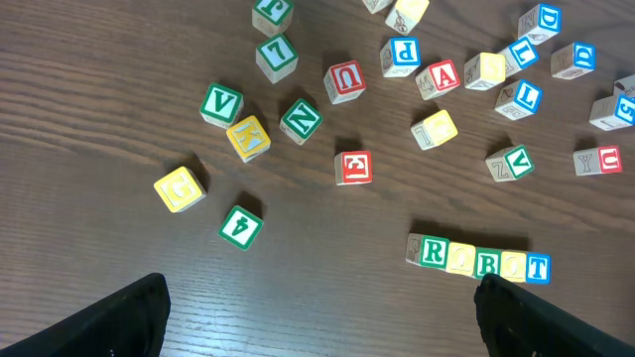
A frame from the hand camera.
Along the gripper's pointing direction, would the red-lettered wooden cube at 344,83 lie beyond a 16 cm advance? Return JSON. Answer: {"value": true}
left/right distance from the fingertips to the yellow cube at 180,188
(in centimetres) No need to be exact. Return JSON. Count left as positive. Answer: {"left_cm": 12}
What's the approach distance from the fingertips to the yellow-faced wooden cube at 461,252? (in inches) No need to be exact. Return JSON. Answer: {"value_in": 7}
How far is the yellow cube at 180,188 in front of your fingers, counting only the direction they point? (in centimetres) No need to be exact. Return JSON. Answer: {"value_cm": 17}
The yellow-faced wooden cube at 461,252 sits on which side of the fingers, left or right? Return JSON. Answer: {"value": "right"}
